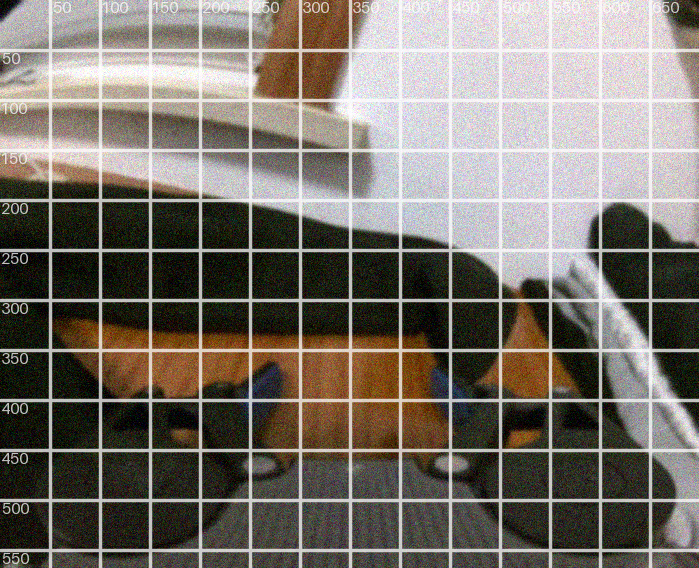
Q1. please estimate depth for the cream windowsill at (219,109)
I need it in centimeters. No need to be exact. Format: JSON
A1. {"result_cm": 21}

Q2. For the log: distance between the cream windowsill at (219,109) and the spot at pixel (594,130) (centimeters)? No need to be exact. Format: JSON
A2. {"result_cm": 34}

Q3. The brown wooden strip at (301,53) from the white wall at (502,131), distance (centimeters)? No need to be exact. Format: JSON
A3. {"result_cm": 19}

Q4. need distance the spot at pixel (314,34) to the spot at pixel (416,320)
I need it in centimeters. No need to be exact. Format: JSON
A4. {"result_cm": 25}

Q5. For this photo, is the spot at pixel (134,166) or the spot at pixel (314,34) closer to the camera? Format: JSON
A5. {"result": "spot at pixel (314,34)"}

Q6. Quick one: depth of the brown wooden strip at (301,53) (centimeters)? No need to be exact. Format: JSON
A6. {"result_cm": 22}

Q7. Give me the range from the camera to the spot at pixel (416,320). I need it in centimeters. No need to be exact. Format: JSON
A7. {"result_cm": 22}

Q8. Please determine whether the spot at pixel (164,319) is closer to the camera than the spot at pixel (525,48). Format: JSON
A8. {"result": true}

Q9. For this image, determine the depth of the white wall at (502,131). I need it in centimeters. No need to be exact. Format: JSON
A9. {"result_cm": 24}

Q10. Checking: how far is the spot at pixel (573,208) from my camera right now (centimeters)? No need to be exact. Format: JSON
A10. {"result_cm": 27}

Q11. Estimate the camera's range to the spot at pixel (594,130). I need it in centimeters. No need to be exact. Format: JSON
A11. {"result_cm": 23}

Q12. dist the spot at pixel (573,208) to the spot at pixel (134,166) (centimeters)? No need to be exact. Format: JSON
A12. {"result_cm": 46}

